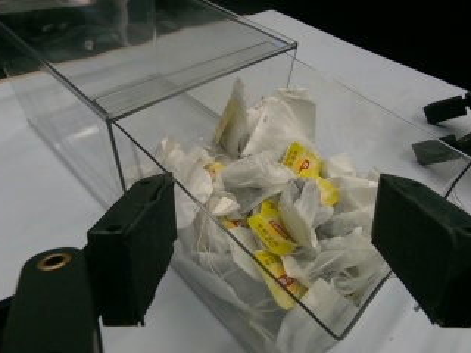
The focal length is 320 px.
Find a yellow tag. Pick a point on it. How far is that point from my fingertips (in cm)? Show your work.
Where the fingertips would meet: pixel (271, 197), depth ≈ 11.4 cm
Yellow tag: pixel (267, 225), depth ≈ 18.4 cm
Forward = object depth - fingertip depth = 18.4 - 11.4 = 7.0 cm
Right of the fingertips ≈ 0.3 cm
Down from the fingertips ≈ 2.1 cm
Total distance = sqrt(forward^2 + right^2 + down^2) = sqrt(7.0^2 + 0.3^2 + 2.1^2) = 7.3 cm
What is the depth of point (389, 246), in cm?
9.4
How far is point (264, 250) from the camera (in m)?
0.170
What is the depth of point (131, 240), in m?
0.070
